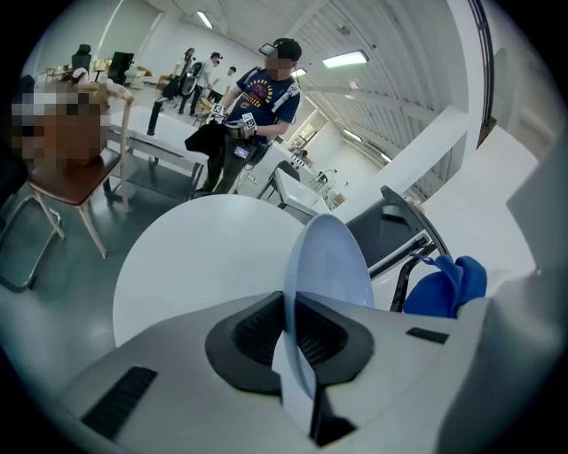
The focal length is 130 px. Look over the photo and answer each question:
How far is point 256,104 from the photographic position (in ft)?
2.436

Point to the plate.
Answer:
(331, 262)

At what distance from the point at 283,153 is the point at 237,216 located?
3095 millimetres

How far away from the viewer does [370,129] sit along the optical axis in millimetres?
3174

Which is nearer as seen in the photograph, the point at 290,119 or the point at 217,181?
the point at 290,119

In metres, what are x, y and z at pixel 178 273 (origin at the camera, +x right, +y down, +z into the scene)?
(-0.140, 0.064, 0.147)

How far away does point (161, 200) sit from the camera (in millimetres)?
713

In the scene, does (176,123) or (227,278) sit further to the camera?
(176,123)

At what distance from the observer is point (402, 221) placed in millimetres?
554

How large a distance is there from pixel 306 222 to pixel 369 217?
22.85 inches

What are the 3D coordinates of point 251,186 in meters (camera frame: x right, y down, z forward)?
(-0.553, -0.672, 2.206)

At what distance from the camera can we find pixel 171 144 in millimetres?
497

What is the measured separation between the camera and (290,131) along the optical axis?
4612 millimetres

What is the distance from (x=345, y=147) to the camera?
447.7 centimetres

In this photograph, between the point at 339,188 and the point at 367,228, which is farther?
the point at 339,188

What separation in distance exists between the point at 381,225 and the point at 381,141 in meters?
4.166

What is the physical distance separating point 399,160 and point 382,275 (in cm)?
109.8

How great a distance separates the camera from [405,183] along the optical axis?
95.0 cm
